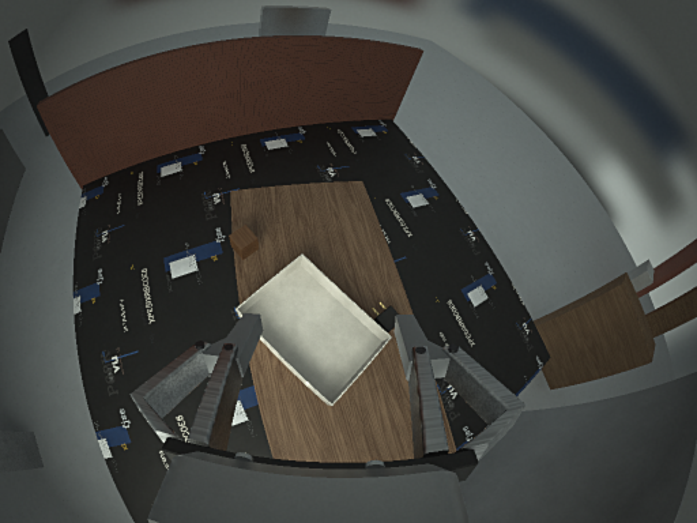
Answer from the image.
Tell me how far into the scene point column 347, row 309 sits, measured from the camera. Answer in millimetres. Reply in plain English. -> Estimated at 487 millimeters.
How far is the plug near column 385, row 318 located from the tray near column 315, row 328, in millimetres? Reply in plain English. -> roughly 128 millimeters
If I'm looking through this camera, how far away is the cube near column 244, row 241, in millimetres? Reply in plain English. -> It's roughly 461 millimeters from the lens.
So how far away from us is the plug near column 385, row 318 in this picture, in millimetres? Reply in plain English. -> It's 481 millimeters away.
